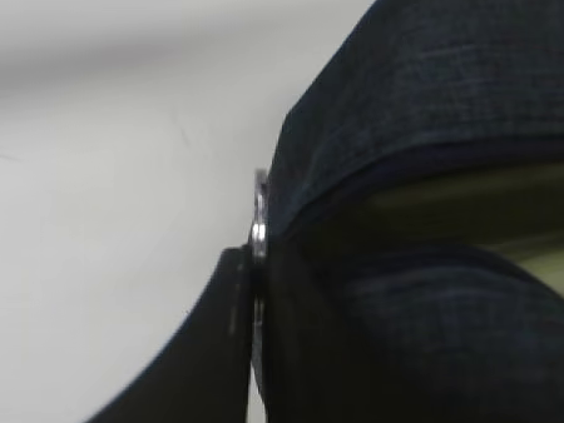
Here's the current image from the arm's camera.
From where the picture was taken, the point at 28,367 is about 0.263 meters away.
Looking at the point at 108,338 and the point at 82,89, the camera sits closer to the point at 108,338.
In camera coordinates, the point at 41,149 has a depth of 0.335 meters.
Between the point at 296,50 and the point at 82,89, the distance is 0.141 meters.
The point at 296,50 lies at roughly 0.407 meters from the camera.
Behind the point at 156,401, at a greater camera distance, sits the point at 227,114, by 0.292 meters.
